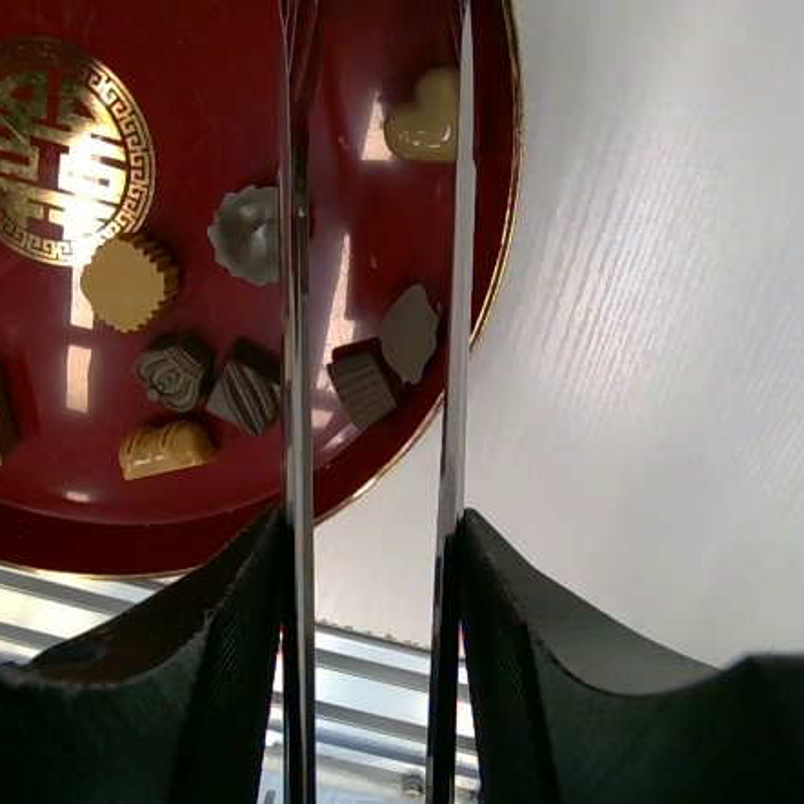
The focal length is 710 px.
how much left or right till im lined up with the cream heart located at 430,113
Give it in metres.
0.016 metres to the right
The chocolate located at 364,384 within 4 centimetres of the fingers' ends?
No
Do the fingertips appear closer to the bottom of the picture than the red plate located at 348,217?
Yes
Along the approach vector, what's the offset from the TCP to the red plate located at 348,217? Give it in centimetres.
12.2 centimetres
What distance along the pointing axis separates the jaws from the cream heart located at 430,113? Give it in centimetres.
12.6 centimetres
